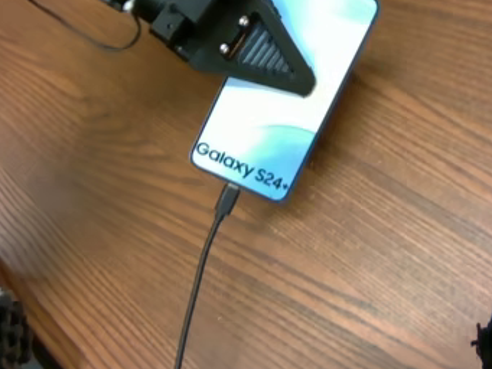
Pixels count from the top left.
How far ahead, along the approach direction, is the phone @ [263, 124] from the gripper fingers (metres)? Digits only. 0.241
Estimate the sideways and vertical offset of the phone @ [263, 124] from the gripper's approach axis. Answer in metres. 0.003 to the left; 0.057 down
